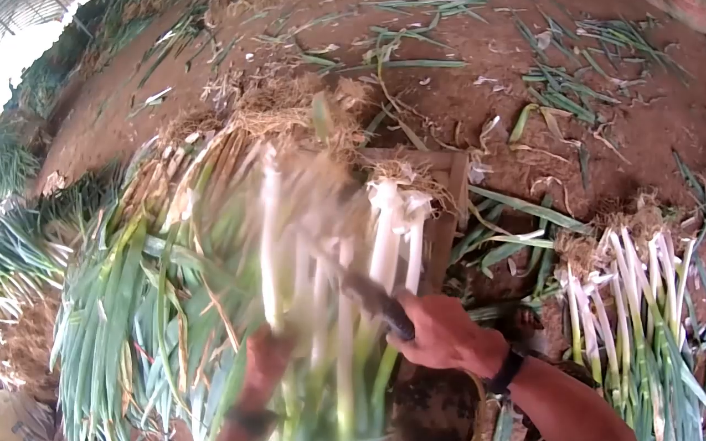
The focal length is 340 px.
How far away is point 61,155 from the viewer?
6.997 ft

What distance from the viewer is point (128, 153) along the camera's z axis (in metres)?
1.693

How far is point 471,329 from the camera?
376 millimetres

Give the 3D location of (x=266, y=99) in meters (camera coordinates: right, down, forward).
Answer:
(-0.214, -0.308, 0.801)

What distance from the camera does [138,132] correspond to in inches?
72.56

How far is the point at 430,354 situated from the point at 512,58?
1.299 meters

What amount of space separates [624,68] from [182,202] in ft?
5.668

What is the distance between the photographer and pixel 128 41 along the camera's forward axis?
9.052ft

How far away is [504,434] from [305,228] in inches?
27.60

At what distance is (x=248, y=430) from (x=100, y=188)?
2.016 m

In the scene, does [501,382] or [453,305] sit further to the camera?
[453,305]

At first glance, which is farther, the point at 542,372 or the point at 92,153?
the point at 92,153

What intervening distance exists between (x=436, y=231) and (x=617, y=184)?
764 millimetres

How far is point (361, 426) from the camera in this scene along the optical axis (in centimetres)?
48.3

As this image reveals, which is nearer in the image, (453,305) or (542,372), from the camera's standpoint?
(542,372)

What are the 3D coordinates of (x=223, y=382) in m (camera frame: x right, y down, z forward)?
(-0.258, 0.320, 0.587)

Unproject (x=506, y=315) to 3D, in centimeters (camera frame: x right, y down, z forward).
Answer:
(39.9, 23.6, 78.8)

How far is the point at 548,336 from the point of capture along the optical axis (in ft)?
2.408

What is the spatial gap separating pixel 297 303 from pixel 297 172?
0.321 m

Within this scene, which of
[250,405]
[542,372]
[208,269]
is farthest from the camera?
[208,269]

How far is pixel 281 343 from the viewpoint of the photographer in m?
0.461

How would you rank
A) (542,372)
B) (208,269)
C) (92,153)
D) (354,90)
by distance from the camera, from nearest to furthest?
(542,372)
(208,269)
(354,90)
(92,153)

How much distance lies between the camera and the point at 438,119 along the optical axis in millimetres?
1136
